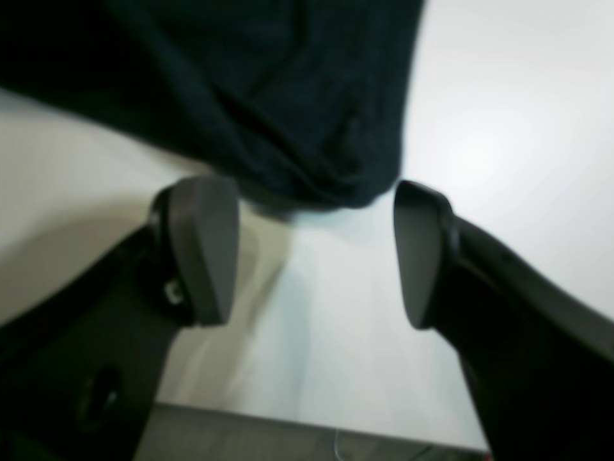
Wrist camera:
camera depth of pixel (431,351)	16.8 cm
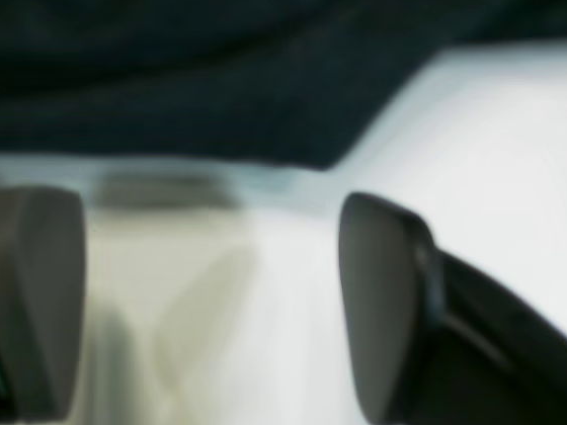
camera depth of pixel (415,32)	14.7 cm
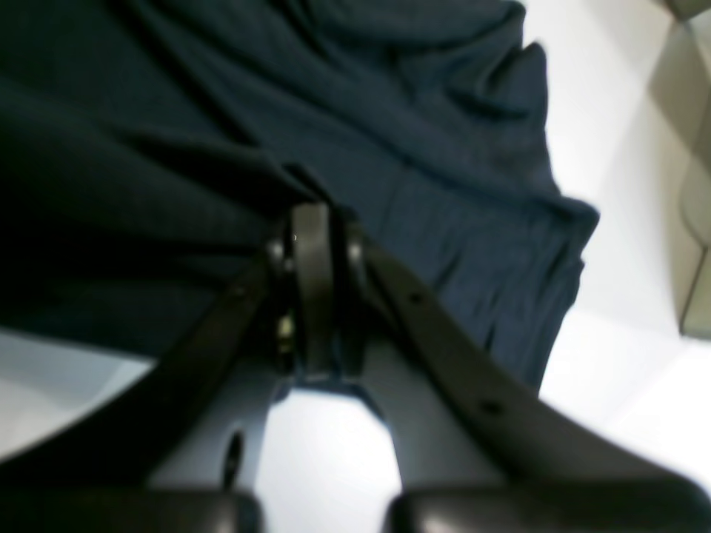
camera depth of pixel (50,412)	16.8 cm
